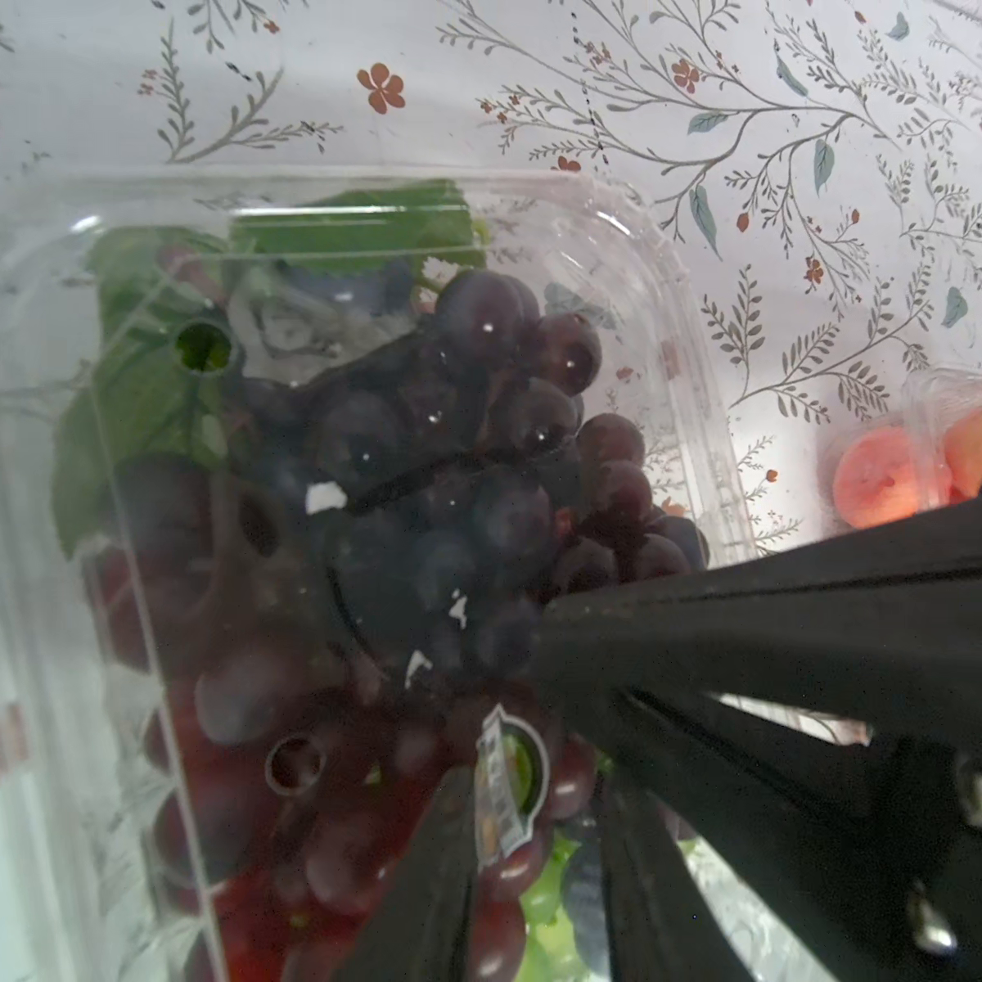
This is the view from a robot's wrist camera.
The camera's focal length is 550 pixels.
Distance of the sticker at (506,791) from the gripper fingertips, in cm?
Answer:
It measures 0.9 centimetres.
